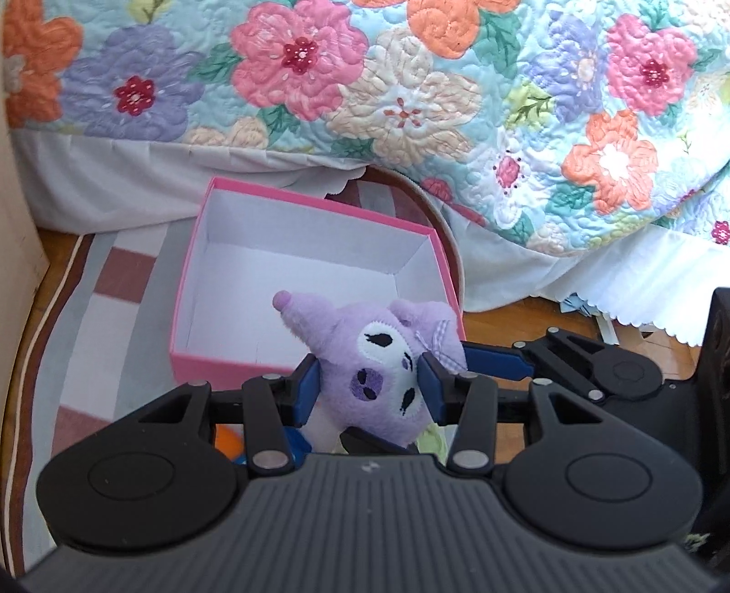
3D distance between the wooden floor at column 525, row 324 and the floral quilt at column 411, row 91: 19 in
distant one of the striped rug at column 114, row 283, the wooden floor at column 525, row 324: the wooden floor
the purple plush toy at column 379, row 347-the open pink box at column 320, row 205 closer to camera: the purple plush toy
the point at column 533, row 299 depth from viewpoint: 27 in
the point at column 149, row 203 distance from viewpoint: 14 in
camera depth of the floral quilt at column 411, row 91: 12 in
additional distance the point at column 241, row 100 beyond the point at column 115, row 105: 4 in
